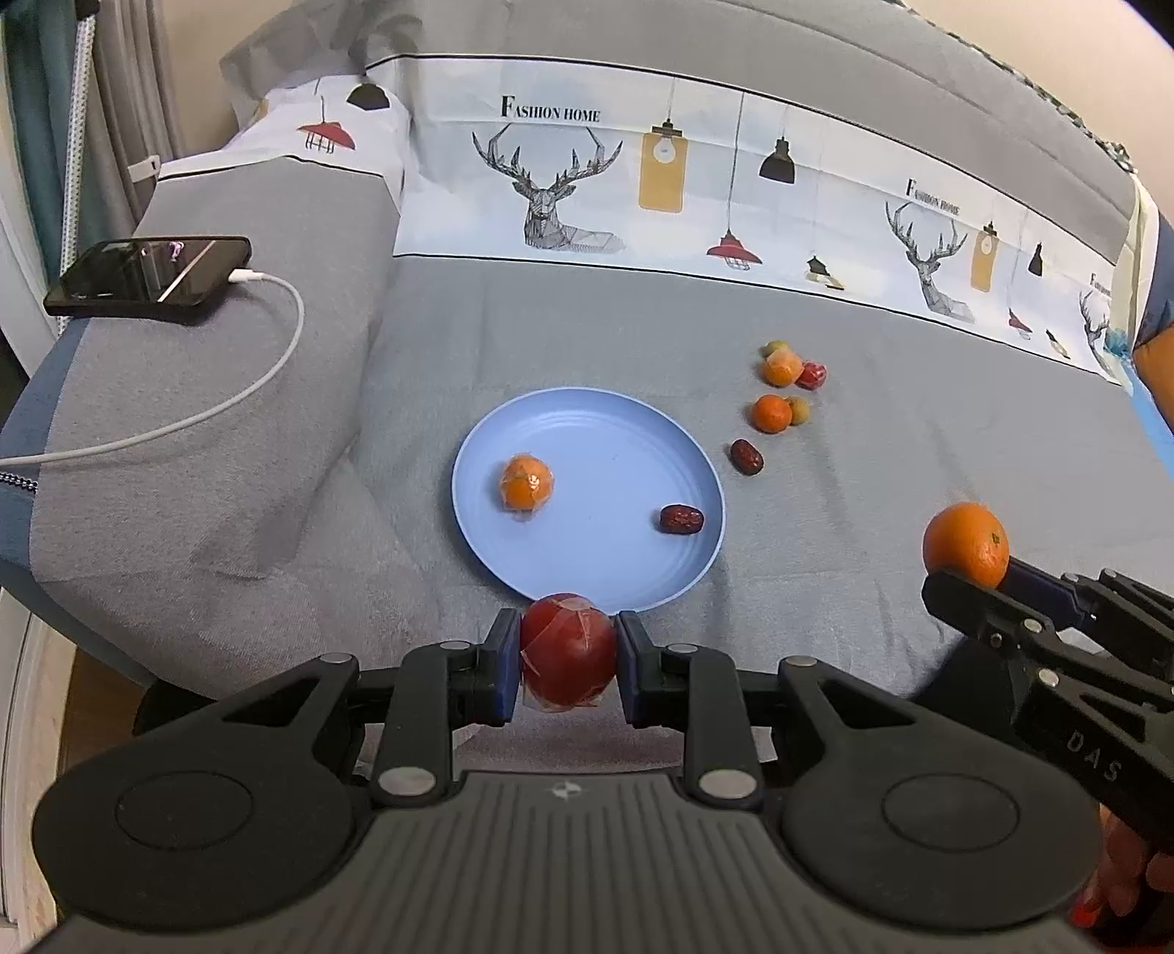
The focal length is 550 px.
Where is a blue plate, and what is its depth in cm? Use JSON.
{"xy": [621, 459], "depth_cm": 43.6}
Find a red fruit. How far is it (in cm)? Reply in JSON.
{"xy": [569, 641], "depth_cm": 13.1}
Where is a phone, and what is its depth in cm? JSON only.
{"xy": [173, 279], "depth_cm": 25.6}
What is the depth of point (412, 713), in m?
0.077
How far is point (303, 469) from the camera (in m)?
0.290
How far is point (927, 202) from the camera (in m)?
0.654
